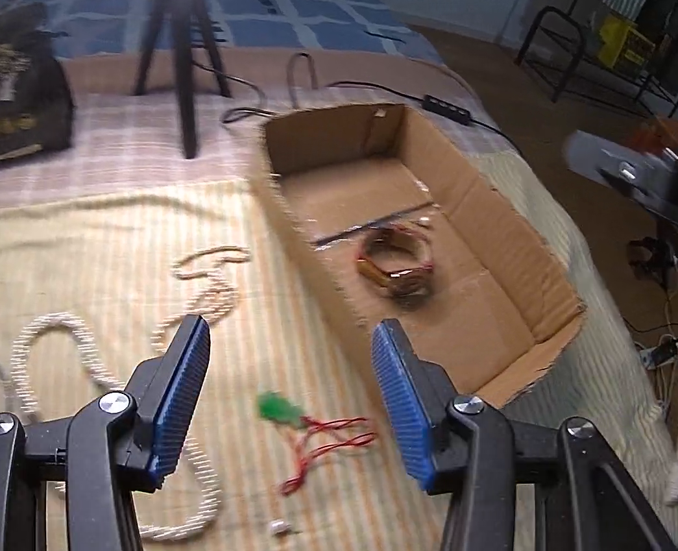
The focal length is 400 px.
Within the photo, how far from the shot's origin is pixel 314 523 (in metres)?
0.21

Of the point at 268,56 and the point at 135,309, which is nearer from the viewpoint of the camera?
the point at 135,309

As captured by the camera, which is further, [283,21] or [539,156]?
[539,156]

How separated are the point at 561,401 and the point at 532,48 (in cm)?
228.7

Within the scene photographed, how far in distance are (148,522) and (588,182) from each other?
1502 millimetres

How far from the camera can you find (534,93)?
1516mm

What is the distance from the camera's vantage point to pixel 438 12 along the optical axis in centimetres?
161.1

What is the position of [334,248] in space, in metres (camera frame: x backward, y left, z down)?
(-0.314, 0.003, -0.021)

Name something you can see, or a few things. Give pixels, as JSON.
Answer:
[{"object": "necklaces", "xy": [90, 350]}]

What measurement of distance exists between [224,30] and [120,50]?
17.4 cm

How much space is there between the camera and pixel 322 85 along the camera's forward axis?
0.46 metres

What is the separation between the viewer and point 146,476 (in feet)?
0.21

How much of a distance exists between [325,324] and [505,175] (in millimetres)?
297

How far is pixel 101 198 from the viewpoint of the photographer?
0.28 meters

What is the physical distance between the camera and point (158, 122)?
1.164ft

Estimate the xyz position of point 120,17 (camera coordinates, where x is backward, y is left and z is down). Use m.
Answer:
(-0.494, 0.360, -0.429)

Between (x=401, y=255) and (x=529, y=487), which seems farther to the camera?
(x=401, y=255)

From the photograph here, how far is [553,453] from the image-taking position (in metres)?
0.07
